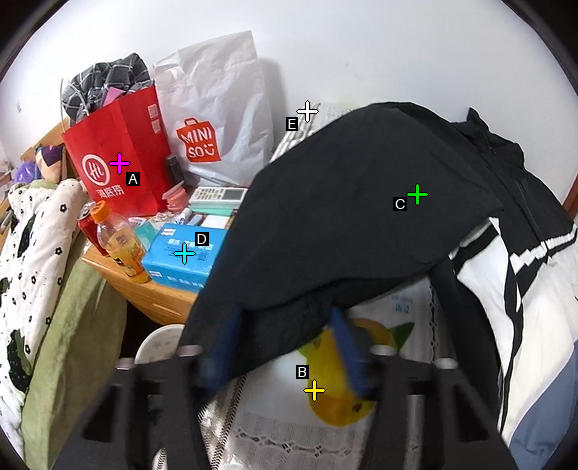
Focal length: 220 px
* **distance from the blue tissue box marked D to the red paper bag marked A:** 0.26m
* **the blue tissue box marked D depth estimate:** 0.29m
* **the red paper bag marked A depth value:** 0.33m
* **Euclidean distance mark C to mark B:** 0.16m
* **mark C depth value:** 0.15m
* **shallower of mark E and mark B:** Mark B
